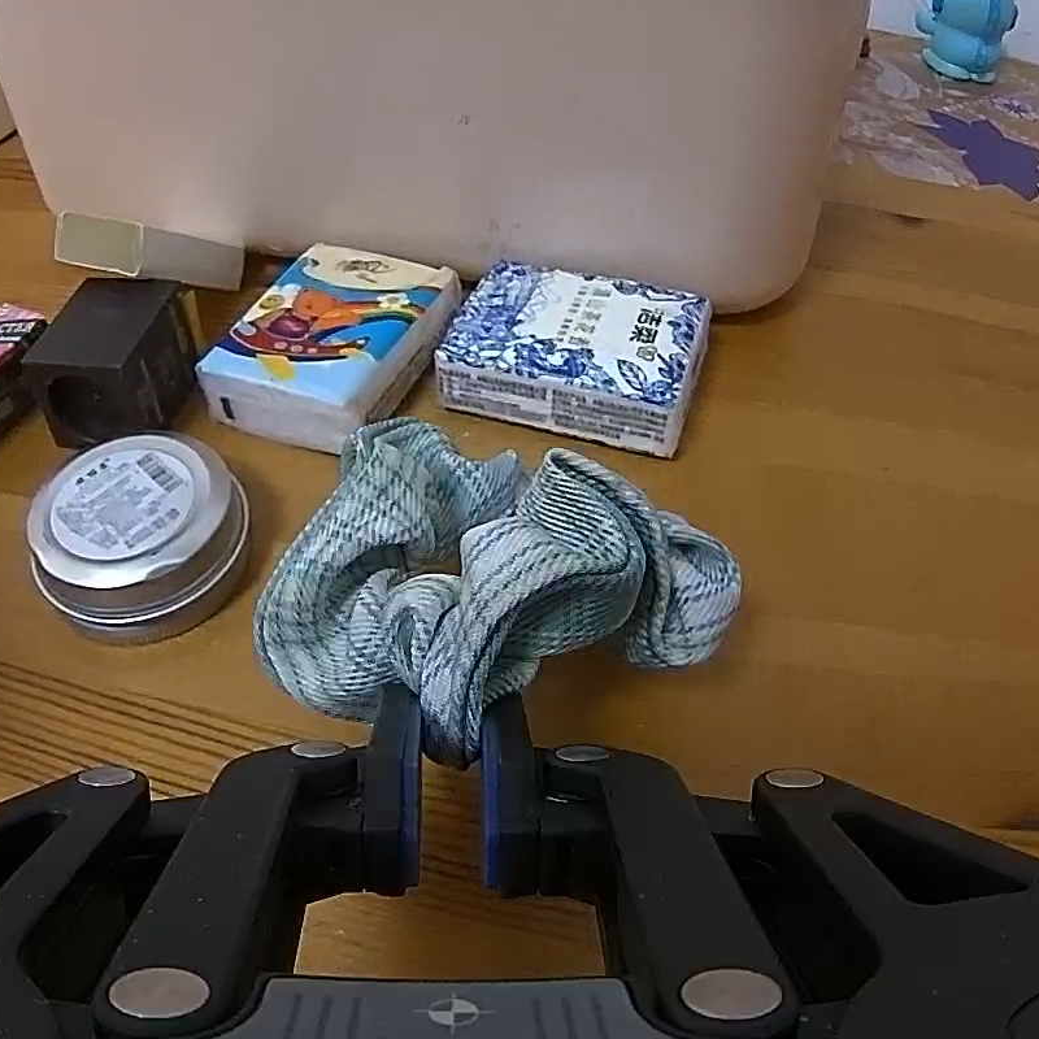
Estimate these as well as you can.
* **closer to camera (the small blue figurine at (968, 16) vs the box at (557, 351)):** The box.
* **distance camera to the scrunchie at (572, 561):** 5 in.
